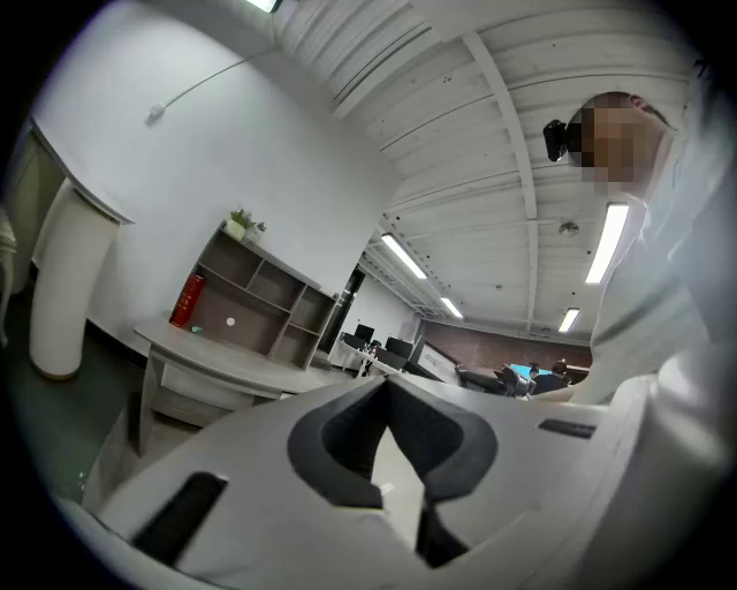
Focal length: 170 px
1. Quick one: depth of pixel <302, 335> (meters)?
approx. 1.199m
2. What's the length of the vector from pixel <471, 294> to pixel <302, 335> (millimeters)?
approx. 3615mm
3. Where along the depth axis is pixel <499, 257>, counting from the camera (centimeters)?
approx. 226.0cm
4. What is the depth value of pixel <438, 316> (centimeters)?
approx. 528.6cm
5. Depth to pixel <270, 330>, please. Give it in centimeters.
approx. 105.0cm
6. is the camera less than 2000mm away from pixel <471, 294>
no
